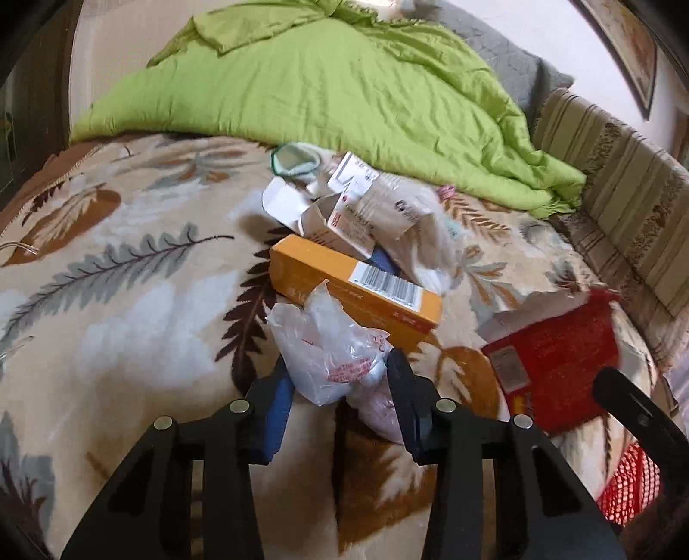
Prompt: Give a pixel on a leaf-print blanket, and its distance along the optical axis in centimetres.
Response: (130, 266), 16 cm

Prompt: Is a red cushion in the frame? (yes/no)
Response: No.

Prompt: Can you see a green quilt? (yes/no)
Response: Yes.

